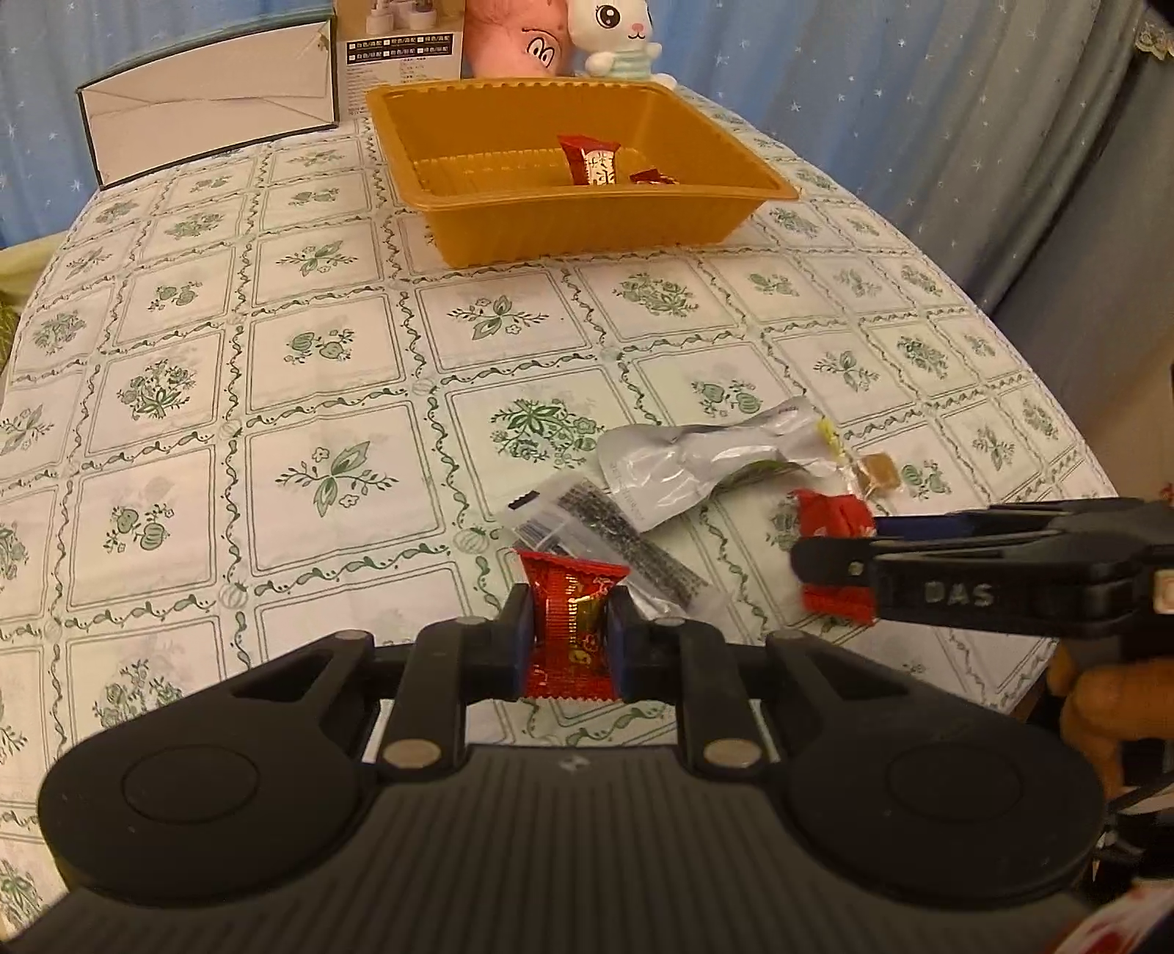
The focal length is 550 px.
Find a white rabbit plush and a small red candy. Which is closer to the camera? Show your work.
White rabbit plush: at (613, 31), depth ~ 45.8 cm
Small red candy: at (569, 660), depth ~ 14.3 cm
Comparison: 14.3 < 45.8
Closer to the camera: small red candy
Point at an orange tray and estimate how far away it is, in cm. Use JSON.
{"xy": [475, 157], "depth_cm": 40.6}
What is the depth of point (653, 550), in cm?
20.5
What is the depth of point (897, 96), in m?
0.761
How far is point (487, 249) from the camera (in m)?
0.305
